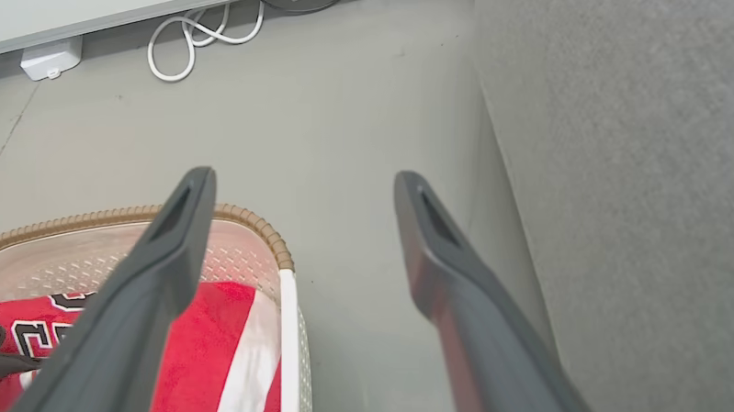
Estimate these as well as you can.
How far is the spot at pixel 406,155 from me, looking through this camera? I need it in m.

0.522 metres

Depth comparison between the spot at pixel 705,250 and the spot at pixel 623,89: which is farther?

the spot at pixel 623,89

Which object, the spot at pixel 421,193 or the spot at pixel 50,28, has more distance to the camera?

the spot at pixel 50,28

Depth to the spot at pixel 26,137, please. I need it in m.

0.612 metres

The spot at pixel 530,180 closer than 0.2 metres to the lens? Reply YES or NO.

NO

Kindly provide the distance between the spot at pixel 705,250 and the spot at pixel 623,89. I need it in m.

0.067 metres

